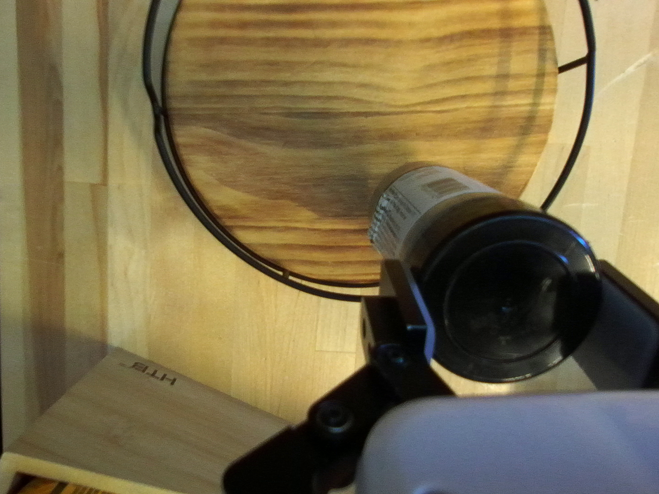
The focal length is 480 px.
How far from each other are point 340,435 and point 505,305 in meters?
0.072

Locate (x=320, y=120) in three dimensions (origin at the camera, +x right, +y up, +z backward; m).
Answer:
(-0.006, 0.073, -0.282)

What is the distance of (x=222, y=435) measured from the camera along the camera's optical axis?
27.6 cm

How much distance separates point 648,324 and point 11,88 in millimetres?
341

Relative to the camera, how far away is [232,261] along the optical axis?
31.3cm

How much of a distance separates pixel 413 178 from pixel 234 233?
0.414ft

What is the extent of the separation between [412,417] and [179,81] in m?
0.255

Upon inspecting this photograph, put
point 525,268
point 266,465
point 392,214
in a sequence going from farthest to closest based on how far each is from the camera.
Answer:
point 392,214, point 525,268, point 266,465

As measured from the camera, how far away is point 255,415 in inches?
12.46

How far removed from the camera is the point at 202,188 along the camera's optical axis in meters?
0.283

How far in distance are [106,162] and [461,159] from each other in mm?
218

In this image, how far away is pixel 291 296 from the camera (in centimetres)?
31.9

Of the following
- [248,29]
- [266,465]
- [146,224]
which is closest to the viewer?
[266,465]

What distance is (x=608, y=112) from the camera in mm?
321

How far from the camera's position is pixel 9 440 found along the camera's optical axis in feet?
1.038

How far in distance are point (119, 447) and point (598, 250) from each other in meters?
0.313

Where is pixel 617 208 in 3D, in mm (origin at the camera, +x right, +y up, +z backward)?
(187, 25, -329)

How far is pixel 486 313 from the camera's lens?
0.478 ft

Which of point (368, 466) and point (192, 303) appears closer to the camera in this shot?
point (368, 466)

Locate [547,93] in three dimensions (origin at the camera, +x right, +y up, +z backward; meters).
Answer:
(0.125, 0.089, -0.290)

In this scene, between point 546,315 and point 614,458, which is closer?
point 614,458

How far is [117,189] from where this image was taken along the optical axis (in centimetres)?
30.1

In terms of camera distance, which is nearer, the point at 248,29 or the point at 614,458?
the point at 614,458
